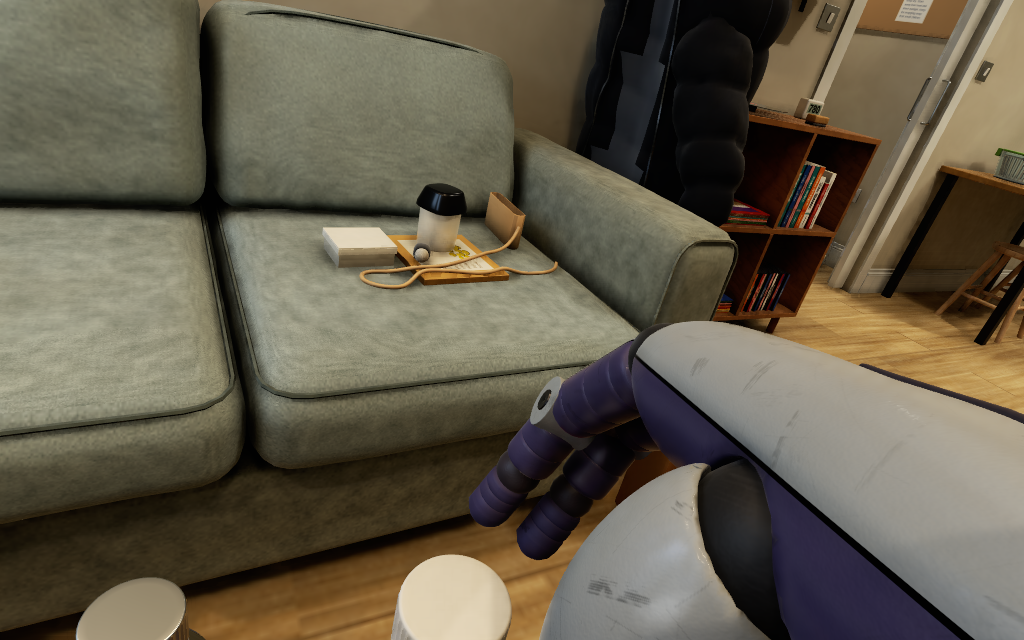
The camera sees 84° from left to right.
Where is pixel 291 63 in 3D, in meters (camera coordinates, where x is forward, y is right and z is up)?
(1.194, -0.459, 0.534)

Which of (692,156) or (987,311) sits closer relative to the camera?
(692,156)

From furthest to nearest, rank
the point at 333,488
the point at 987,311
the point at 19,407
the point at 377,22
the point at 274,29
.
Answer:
the point at 987,311
the point at 377,22
the point at 274,29
the point at 333,488
the point at 19,407

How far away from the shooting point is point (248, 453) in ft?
2.807

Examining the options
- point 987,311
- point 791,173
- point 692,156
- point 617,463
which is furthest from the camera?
point 987,311

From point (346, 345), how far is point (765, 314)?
1.948 m

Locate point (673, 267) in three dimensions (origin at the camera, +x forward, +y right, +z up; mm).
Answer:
(1106, 311, 101)

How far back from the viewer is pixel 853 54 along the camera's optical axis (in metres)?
3.491

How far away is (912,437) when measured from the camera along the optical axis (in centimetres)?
6.2

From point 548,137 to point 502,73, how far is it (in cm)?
50.0

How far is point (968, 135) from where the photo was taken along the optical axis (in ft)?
9.825

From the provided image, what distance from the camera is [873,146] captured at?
2106 mm

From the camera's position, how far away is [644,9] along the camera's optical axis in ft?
4.873

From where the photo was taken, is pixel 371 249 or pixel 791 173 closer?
pixel 371 249

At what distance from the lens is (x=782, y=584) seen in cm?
6.6

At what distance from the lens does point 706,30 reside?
134.0 centimetres

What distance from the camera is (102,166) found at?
104.0 centimetres

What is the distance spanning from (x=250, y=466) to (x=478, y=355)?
37.3 cm

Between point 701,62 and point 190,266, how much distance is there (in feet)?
3.855

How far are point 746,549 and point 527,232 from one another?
1.475 metres

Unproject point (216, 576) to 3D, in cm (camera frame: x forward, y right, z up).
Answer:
(89.7, -46.2, -40.1)

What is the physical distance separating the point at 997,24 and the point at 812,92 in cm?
110.5
